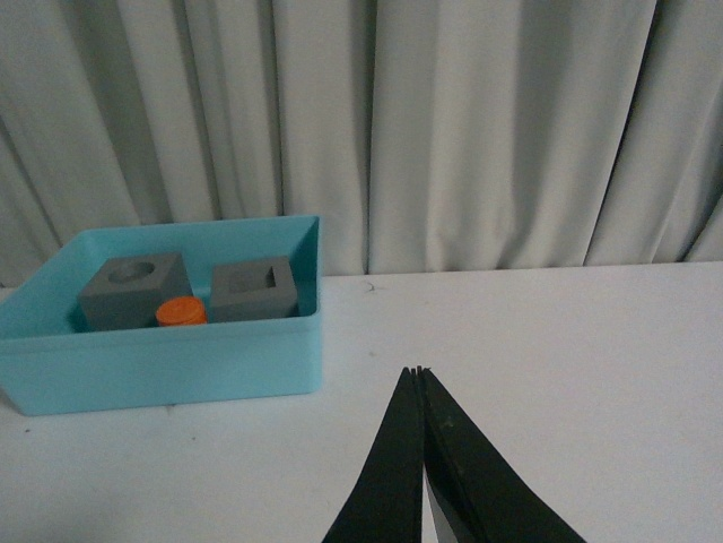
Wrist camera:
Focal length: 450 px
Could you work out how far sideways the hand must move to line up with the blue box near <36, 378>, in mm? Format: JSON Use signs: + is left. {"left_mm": 311}
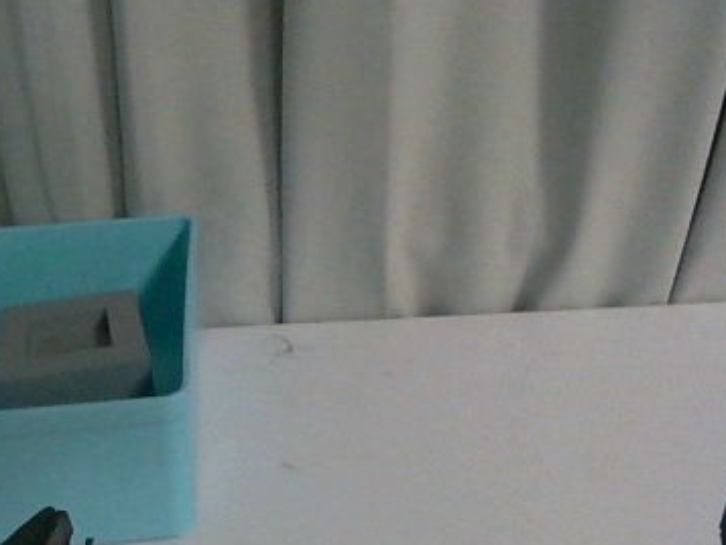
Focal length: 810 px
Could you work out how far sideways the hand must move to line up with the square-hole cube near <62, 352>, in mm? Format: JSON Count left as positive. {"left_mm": 149}
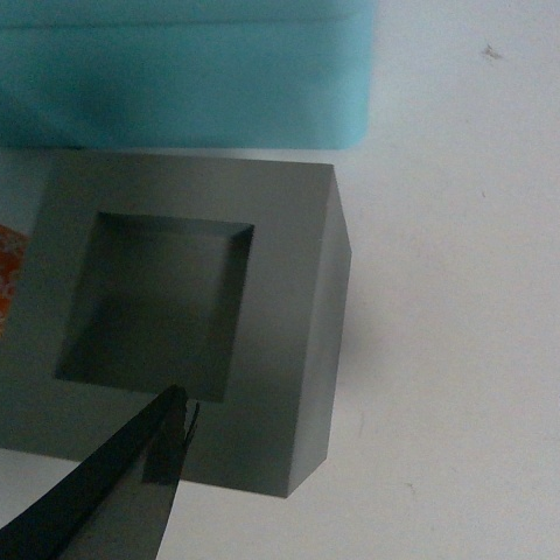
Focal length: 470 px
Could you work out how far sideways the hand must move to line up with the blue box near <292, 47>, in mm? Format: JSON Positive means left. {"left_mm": 16}
